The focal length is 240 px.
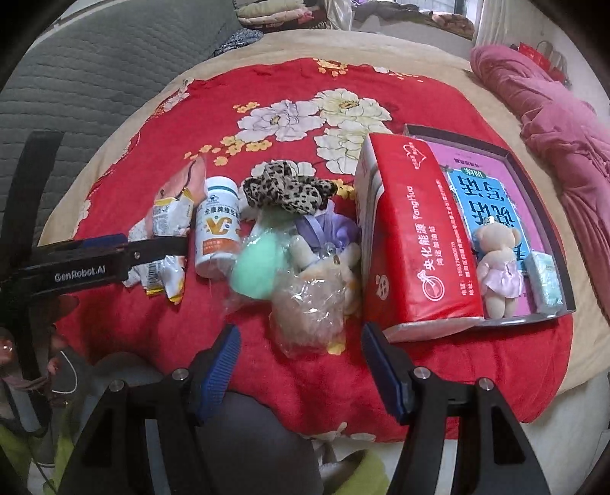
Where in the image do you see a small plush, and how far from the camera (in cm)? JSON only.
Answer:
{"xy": [331, 266], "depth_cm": 18.9}

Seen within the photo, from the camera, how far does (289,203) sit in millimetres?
192

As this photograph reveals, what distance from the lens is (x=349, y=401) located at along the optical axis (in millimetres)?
163

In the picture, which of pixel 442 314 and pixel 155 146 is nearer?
pixel 442 314

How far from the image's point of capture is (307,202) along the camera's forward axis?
197mm

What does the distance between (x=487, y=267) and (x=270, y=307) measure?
0.724 feet

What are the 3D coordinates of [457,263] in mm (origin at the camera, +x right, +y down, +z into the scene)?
(103, -1, 131)

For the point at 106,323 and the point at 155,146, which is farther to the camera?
the point at 155,146

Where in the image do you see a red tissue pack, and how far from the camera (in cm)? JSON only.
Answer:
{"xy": [415, 236], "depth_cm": 14.1}

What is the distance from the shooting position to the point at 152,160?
1.117 feet

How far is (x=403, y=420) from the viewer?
0.198 feet

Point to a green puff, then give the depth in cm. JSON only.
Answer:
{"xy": [255, 266], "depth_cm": 17.2}

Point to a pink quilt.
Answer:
(552, 126)

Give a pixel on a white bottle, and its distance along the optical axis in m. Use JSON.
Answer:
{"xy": [217, 232], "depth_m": 0.208}

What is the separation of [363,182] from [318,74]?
462 mm

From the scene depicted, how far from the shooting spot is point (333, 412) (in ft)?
0.534

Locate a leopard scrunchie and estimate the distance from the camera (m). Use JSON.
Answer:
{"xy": [286, 190], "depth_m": 0.204}

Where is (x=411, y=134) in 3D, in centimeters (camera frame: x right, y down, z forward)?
(16.9, -20.6, 29.5)

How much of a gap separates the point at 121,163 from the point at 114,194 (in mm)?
124

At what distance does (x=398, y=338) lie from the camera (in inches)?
5.86

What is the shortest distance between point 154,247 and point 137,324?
0.118 metres

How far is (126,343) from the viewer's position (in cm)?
20.9

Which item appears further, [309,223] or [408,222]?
[309,223]
